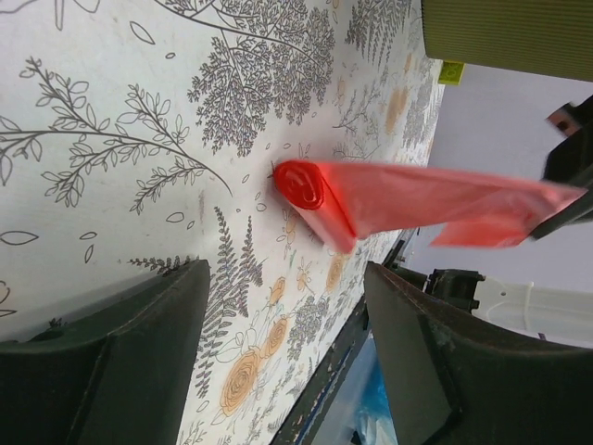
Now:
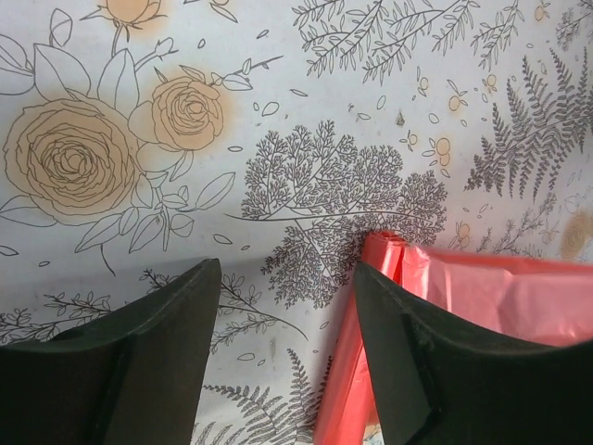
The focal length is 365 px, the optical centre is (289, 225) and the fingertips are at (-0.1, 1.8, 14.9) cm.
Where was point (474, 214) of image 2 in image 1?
[348, 72]
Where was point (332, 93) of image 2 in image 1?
out of view
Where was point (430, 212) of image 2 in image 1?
[323, 60]
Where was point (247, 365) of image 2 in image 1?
[177, 229]
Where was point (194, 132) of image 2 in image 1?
out of view
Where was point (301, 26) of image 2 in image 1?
out of view
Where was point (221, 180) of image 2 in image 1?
out of view
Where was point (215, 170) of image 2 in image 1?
out of view
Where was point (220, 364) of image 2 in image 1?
[148, 229]
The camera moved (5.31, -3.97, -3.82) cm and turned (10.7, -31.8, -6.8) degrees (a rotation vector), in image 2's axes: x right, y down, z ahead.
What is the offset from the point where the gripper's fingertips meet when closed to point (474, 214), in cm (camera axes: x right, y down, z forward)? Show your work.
In image 1: (348, 72)
Lens distortion: small
Without the rotation = (348, 72) rotated by (-10.7, 31.8, 6.8) degrees = (613, 138)
Disparity in x = 613 - 474 = 139 px
Pixels from centre = 613 - 289 = 324 px
Depth = (focal length × move right - pixels from centre × move ahead) / disparity = (365 × 5.31 - 324 × (-3.82)) / 139 = (1938.15 - (-1237.68)) / 139 = 3175.83 / 139 = 22.8 cm
Right of the camera = (x - centre x) × depth / focal length = (474 - 289) × 22.8 / 365 = 11.6 cm
Down from the camera = (y - centre y) × depth / focal length = (214 - 225) × 22.8 / 365 = -0.7 cm
Offset = (right, down, depth) - fingertips = (11.6, -0.7, 22.8) - (-0.1, 1.8, 14.9) = (11.7, -2.5, 7.9) cm
Between the fingers? no
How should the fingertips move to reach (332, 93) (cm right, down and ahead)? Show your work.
In image 1: out of view, so can't triangulate
Estimated depth ≈ 16.1 cm
Right of the camera = (x - centre x) × depth / focal length = (332 - 289) × 16.1 / 365 = 1.9 cm
Down from the camera = (y - centre y) × depth / focal length = (93 - 225) × 16.1 / 365 = -5.8 cm
Offset = (right, down, depth) - fingertips = (1.9, -5.8, 16.1) - (-0.1, 1.8, 14.9) = (2.0, -7.6, 1.2) cm
Between the fingers? no
